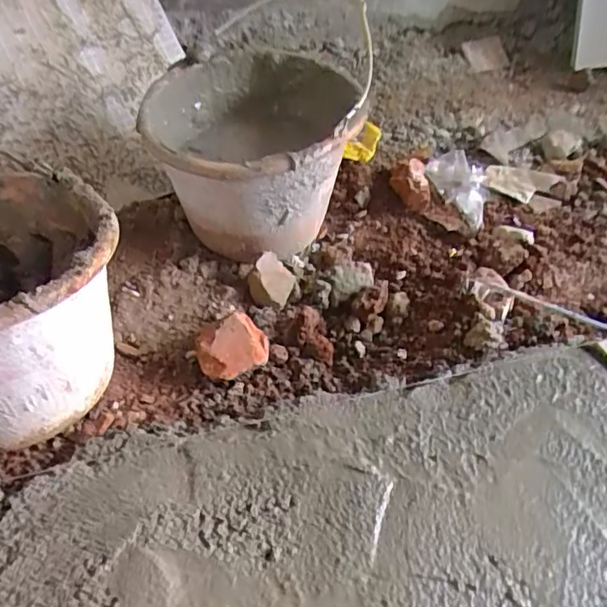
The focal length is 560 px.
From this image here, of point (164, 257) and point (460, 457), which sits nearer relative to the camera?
point (460, 457)

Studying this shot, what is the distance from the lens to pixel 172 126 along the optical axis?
73.6cm

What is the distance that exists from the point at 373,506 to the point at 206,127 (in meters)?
0.570

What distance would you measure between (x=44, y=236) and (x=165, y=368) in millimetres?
200

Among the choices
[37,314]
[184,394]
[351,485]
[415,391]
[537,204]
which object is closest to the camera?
[37,314]

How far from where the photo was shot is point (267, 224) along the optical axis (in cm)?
69.9

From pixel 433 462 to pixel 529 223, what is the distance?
48.0 cm

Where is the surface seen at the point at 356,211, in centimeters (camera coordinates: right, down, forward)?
(8.1, -14.1, 86.6)

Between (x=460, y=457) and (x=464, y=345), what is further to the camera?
(x=464, y=345)

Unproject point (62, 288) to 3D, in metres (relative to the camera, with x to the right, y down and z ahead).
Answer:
(-0.190, -0.012, 0.445)

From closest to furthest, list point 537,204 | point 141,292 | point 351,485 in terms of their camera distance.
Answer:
1. point 351,485
2. point 141,292
3. point 537,204

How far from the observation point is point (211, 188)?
26.12 inches

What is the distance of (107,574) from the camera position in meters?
0.435

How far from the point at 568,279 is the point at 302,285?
356 millimetres

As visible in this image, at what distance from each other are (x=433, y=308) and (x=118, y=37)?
641 mm

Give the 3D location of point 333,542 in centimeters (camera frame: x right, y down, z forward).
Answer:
(2.5, 19.4, 45.7)

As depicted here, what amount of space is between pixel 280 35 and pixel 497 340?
1.065 m

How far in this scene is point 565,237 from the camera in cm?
82.2

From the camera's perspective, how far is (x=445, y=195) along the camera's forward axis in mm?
872

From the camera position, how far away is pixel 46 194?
0.602 meters

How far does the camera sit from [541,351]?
0.607 meters

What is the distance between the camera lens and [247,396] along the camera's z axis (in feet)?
2.030

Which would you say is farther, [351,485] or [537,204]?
[537,204]
